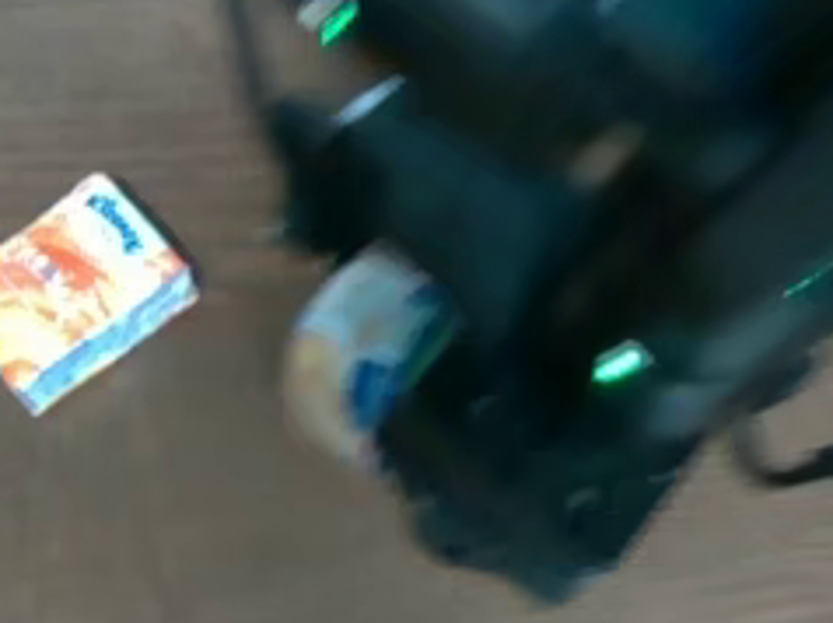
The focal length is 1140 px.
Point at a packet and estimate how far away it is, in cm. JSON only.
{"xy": [64, 295], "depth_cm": 38.8}
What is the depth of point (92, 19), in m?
0.465
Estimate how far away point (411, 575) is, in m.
0.405
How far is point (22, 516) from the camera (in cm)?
39.4
